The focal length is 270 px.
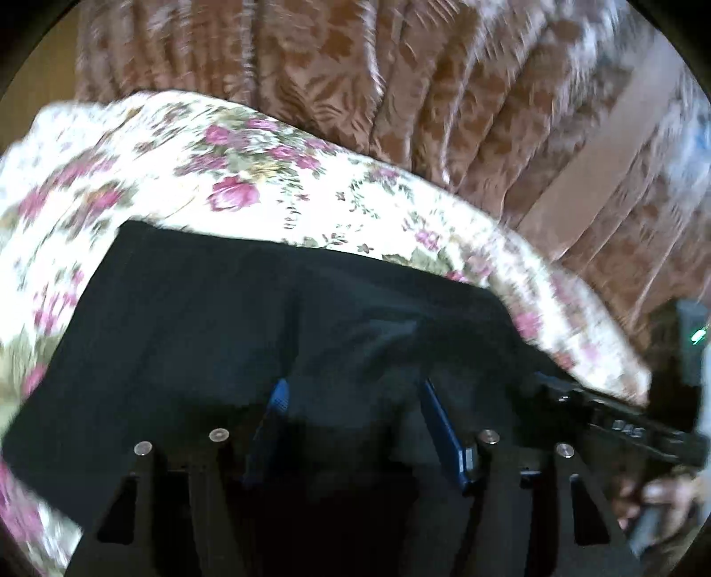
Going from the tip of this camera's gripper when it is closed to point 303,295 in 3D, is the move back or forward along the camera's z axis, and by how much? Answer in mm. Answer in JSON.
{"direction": "forward", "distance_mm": 29}

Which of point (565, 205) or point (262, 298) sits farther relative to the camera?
point (565, 205)

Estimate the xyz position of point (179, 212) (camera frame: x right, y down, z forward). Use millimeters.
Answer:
(-156, -86, 197)

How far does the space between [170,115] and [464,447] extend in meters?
0.500

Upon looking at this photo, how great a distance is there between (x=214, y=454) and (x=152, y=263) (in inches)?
5.26

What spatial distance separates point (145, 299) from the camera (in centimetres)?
12.4

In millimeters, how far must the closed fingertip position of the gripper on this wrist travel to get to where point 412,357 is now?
49

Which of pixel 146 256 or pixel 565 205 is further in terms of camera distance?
pixel 565 205

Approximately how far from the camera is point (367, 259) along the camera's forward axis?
192 millimetres

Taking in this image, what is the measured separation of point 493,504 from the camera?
0.046 meters

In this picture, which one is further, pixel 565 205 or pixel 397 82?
pixel 565 205

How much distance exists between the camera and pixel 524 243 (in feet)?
1.407

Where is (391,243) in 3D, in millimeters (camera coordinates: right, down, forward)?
(37, -63, 257)

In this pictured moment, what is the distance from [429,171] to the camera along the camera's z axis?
1.398ft

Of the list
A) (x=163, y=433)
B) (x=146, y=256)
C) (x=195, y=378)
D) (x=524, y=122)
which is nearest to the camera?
(x=163, y=433)

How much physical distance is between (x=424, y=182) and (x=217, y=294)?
0.378 metres

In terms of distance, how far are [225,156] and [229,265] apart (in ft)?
0.662

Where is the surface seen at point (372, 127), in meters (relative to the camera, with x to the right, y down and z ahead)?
(0.031, -0.288, 0.364)

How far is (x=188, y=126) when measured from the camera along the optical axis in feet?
0.869

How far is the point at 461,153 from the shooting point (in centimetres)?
38.0

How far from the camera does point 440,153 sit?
1.270 ft

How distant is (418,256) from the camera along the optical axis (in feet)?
0.861

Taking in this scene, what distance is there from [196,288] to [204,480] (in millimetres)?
116

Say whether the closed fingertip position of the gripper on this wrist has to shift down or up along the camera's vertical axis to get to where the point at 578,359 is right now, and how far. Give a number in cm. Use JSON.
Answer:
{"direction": "down", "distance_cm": 4.2}

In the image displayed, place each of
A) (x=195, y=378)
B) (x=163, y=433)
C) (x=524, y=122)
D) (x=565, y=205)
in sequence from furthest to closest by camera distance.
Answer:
(x=565, y=205)
(x=524, y=122)
(x=195, y=378)
(x=163, y=433)

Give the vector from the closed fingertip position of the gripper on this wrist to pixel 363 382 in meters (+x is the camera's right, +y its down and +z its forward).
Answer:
(0.006, 0.006, 0.015)

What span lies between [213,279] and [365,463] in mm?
132
